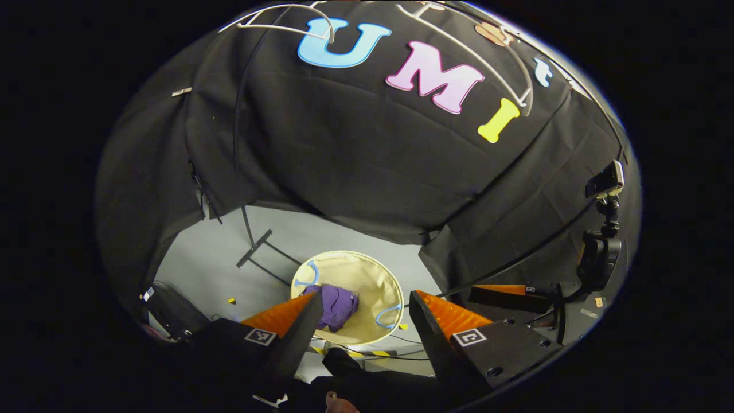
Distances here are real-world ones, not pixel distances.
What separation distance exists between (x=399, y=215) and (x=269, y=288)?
2.919 feet

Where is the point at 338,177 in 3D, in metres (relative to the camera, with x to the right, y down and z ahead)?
(-0.136, -0.180, 0.867)

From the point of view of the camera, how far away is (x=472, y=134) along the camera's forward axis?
65.0 cm

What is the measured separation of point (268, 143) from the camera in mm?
708

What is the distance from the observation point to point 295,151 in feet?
2.457

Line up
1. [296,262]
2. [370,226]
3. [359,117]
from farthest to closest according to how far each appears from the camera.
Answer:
1. [370,226]
2. [296,262]
3. [359,117]

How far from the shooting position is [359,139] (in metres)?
0.712

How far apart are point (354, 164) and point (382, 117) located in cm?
27.4

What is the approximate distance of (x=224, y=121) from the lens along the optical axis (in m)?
0.559

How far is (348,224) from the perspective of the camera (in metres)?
1.138

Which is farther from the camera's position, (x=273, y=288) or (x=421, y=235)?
(x=421, y=235)

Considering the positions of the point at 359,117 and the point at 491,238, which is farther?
the point at 491,238

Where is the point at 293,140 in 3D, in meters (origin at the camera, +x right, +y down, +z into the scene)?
(-0.317, -0.349, 0.706)

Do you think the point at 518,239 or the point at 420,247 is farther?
the point at 420,247

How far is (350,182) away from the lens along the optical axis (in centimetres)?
88.9

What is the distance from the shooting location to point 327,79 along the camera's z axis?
1.648 ft

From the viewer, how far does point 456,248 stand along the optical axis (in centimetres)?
95.8

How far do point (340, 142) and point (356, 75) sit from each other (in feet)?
1.099

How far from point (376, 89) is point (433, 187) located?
59.5cm

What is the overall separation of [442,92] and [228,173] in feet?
3.686

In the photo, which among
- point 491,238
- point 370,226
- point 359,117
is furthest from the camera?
point 370,226

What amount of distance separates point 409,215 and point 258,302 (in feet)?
3.395

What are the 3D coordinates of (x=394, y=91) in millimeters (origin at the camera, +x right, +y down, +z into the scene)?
(108, -508, 549)
